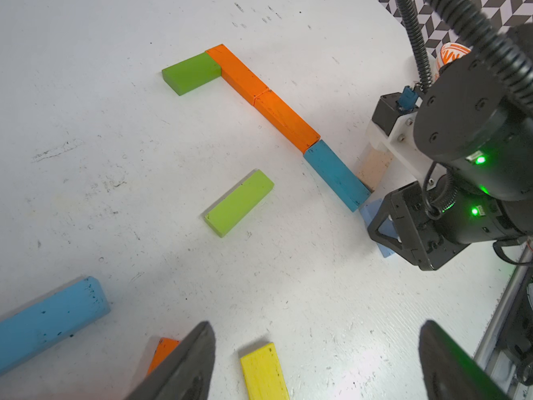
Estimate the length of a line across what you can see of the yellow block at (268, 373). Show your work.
Actual span ≈ 2.9 cm
Opposite edges: (245, 380), (281, 370)
Apparent span = √((281 - 245)² + (380 - 370)²) = 37 px
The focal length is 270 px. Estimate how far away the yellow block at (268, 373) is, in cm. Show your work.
Depth = focal length · actual span / apparent span = 270 · 2.9 / 37 = 21.2 cm
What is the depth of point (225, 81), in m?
0.352
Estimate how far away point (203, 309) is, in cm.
23.2
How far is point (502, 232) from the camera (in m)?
0.178
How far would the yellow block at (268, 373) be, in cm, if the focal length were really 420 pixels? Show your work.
Depth = focal length · actual span / apparent span = 420 · 2.9 / 37 = 32.9 cm
